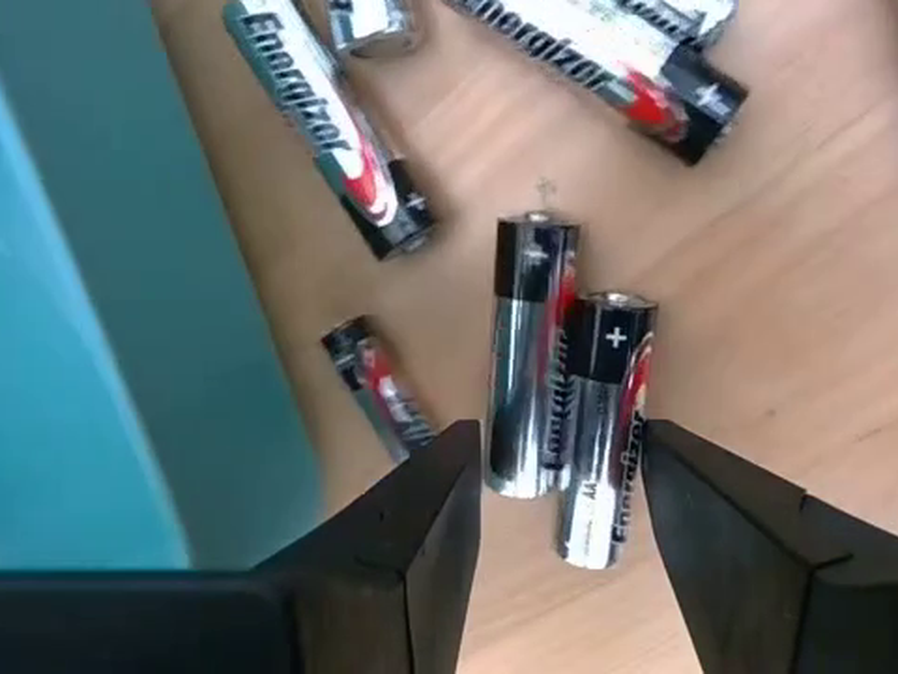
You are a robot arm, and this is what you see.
If one person said the silvery-grey battery near (539, 236) is left of the silvery battery near (369, 30) and another said the silvery battery near (369, 30) is left of the silvery-grey battery near (539, 236), which claim would be wrong, the first claim or the second claim?
A) the first claim
B) the second claim
A
If something is placed just right of the silvery battery near (369, 30) in the picture, is it on the side of the silvery battery near (369, 30) that faces the silvery-grey battery near (539, 236)?
A) yes
B) no
A
In a top-to-bottom list of what's in the photo, would the silvery-grey battery near (539, 236) be placed after the silvery battery near (369, 30)?
A) no
B) yes
B
